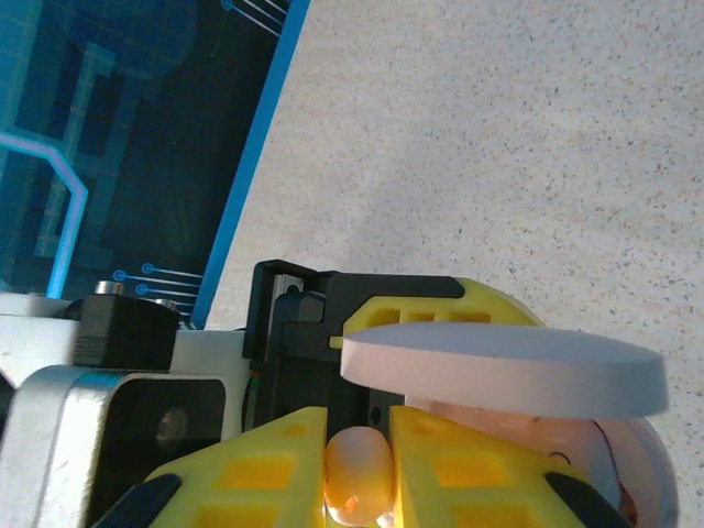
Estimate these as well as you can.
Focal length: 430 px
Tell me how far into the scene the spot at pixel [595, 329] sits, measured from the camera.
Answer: Approximately 310 millimetres.
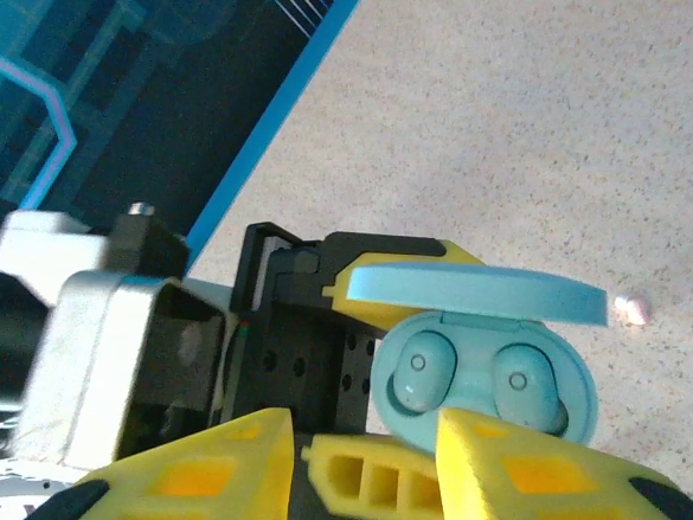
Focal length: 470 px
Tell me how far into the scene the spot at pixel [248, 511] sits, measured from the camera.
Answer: Approximately 61 millimetres.
